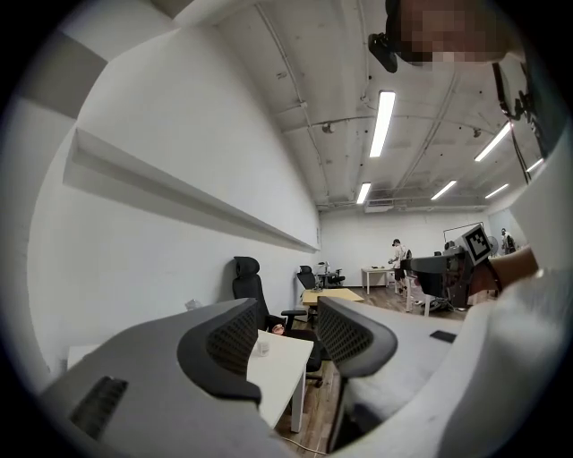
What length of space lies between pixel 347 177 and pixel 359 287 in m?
3.58

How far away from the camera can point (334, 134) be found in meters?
2.06

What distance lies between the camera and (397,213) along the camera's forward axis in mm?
4122

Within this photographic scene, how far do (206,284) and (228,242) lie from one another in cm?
35.5

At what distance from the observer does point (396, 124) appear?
162.5 cm

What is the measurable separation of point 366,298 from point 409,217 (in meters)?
3.36

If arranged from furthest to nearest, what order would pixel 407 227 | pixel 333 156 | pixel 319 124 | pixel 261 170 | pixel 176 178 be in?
1. pixel 407 227
2. pixel 333 156
3. pixel 319 124
4. pixel 261 170
5. pixel 176 178

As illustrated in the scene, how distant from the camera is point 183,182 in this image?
0.54 meters

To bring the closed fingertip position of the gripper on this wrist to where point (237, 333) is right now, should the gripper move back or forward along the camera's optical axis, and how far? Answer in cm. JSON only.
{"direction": "back", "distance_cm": 2.8}

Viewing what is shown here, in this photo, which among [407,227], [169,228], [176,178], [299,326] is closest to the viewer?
[176,178]

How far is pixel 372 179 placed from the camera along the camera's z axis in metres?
3.25

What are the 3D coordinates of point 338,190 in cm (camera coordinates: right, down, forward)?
(156.2, -120.4, 385.2)

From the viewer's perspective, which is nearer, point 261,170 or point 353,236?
point 261,170

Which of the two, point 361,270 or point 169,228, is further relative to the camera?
point 361,270

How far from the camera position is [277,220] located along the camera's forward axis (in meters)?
1.52

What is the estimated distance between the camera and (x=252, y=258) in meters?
1.16

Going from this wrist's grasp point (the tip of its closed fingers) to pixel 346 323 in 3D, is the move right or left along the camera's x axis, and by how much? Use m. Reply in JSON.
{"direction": "right", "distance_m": 0.028}

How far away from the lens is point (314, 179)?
3.23 m

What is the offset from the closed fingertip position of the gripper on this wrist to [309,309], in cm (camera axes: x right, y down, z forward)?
(38.0, 136.1, 204.4)

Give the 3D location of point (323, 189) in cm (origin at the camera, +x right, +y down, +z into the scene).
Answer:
(103.3, -115.4, 367.1)

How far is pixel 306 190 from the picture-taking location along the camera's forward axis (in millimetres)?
3234

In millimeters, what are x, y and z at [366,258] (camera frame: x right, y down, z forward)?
(2736, 980, 4218)

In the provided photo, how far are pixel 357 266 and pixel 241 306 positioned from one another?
16.382ft

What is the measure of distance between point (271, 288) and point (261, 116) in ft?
6.79

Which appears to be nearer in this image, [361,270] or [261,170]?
[261,170]

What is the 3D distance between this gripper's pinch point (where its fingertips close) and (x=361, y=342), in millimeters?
65

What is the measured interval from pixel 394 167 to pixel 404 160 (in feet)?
1.06
